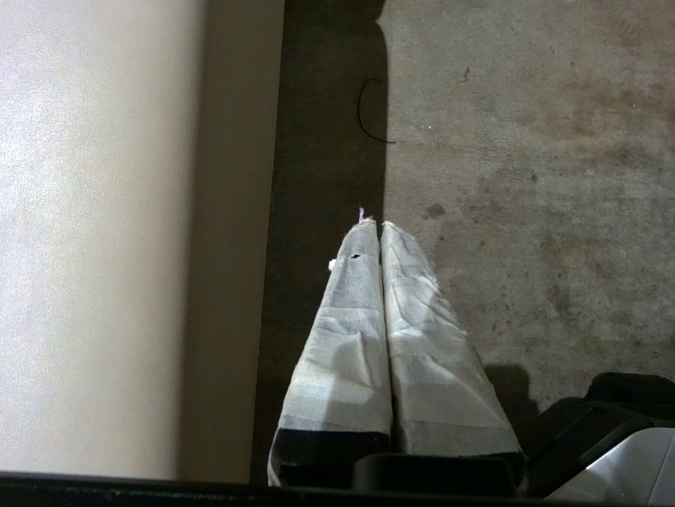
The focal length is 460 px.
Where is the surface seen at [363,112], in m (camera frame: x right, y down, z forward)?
(0.036, -0.194, 0.634)

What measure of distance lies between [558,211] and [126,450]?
595 millimetres

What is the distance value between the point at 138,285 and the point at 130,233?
0.022 metres

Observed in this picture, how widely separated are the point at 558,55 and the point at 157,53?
1.994ft

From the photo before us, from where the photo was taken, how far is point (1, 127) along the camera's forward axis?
186 millimetres

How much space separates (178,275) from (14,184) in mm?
75

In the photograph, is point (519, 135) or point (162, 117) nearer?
point (162, 117)

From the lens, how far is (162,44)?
0.196m

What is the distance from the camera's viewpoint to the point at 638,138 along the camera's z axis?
62.0 centimetres

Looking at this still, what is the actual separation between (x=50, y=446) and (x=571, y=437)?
385 millimetres

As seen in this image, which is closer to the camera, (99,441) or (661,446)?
(99,441)

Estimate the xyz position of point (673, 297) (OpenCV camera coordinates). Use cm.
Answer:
(44.7, 5.9, 60.6)

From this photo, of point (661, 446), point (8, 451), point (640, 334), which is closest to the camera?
point (8, 451)

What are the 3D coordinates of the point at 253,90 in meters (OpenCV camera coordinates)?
(-0.061, -0.116, 0.328)

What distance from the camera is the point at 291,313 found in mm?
619

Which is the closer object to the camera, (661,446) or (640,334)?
(661,446)

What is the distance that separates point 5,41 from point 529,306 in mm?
599

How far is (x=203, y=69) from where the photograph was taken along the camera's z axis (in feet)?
0.684

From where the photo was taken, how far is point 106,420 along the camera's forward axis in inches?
7.23

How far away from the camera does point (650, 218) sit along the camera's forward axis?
61.3cm

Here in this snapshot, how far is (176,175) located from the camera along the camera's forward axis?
19.7 centimetres

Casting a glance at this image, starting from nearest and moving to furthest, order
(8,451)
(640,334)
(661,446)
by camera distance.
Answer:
(8,451), (661,446), (640,334)

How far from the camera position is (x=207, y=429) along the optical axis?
0.233m
